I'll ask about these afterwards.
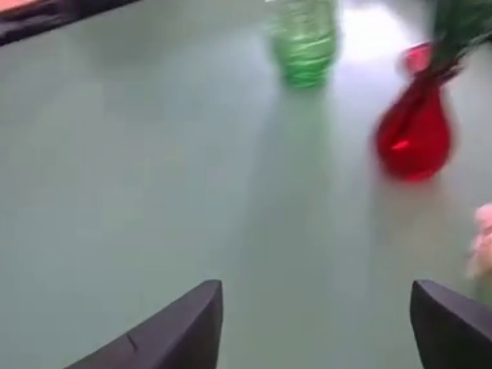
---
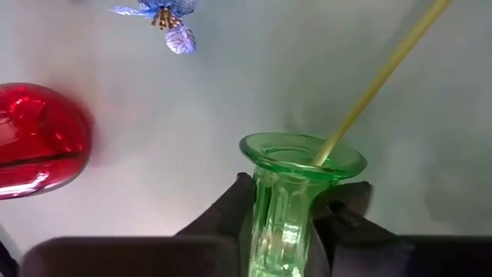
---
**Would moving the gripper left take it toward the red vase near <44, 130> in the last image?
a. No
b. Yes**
b

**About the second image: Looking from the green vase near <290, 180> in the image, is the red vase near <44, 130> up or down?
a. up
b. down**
a

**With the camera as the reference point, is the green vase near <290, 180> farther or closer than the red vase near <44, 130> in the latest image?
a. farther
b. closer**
b

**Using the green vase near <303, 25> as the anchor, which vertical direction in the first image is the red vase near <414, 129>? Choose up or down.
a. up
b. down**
b

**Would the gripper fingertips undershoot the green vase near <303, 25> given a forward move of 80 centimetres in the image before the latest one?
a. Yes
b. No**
b

